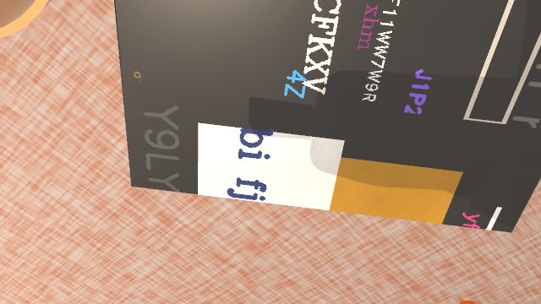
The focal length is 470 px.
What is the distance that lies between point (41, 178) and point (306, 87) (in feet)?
0.75

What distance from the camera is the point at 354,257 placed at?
13.74 inches

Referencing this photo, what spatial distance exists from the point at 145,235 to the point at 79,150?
8.2 centimetres

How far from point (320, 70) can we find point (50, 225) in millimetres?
267

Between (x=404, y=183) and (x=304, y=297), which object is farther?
(x=304, y=297)

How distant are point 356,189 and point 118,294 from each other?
0.27 m

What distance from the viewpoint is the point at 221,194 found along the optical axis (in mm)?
221

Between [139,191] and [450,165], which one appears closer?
[450,165]

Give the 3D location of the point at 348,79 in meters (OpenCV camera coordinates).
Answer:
(0.030, -0.028, 0.183)

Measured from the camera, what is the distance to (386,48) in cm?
17.5

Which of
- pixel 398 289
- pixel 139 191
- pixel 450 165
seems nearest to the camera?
pixel 450 165

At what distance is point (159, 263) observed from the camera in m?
0.37

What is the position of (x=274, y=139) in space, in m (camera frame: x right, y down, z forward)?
(0.002, -0.005, 0.201)

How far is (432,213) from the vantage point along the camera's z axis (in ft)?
0.71

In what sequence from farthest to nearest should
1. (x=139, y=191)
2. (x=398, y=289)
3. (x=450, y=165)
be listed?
1. (x=398, y=289)
2. (x=139, y=191)
3. (x=450, y=165)

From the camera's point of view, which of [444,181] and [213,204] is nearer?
[444,181]

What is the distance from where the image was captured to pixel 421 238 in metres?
0.33

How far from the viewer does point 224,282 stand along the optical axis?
14.78 inches

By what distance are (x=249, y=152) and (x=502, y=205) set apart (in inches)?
4.57

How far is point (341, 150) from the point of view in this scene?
20.2 cm

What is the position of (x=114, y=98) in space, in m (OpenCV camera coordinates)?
(-0.095, -0.033, 0.287)

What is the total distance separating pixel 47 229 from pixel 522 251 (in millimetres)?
348

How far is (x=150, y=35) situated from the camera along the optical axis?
0.18 meters
